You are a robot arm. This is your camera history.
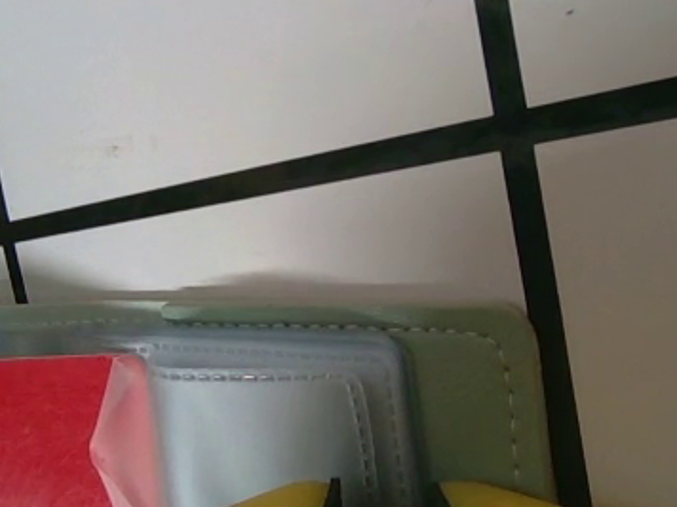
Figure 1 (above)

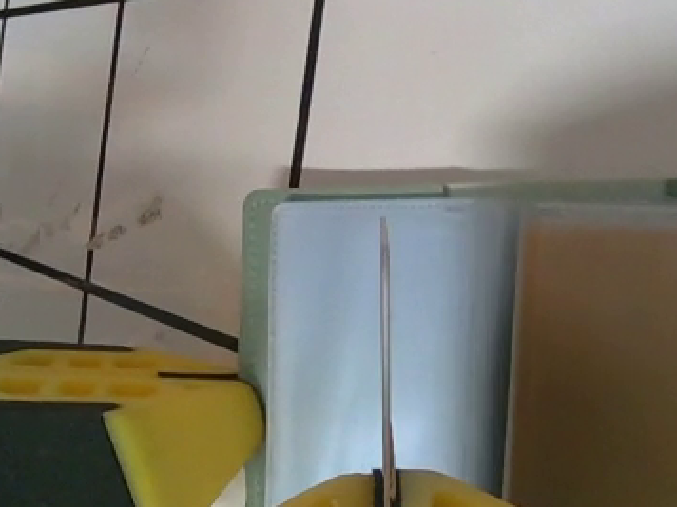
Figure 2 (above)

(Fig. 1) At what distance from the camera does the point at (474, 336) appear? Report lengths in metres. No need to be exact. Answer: The point at (474, 336) sits about 0.09 m away.
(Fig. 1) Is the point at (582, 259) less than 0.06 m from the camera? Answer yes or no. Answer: no
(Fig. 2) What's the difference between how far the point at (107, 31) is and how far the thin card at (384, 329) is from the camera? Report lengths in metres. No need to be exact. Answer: 0.11 m, approximately.
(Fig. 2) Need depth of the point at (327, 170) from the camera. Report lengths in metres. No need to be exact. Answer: Approximately 0.18 m.
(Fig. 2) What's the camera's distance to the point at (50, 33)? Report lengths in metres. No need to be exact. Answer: It's roughly 0.29 m from the lens.
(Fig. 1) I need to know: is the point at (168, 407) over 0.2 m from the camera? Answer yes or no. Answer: no
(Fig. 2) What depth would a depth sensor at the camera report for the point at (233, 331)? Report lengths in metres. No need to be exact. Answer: 0.21 m from the camera.
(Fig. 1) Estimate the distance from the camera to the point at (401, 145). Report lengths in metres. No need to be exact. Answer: Depth: 0.09 m.
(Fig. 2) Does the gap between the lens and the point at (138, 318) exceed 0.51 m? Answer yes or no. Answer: no
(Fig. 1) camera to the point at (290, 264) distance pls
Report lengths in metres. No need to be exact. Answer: It's 0.10 m away.
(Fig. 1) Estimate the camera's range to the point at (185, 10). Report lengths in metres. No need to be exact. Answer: The depth is 0.11 m.
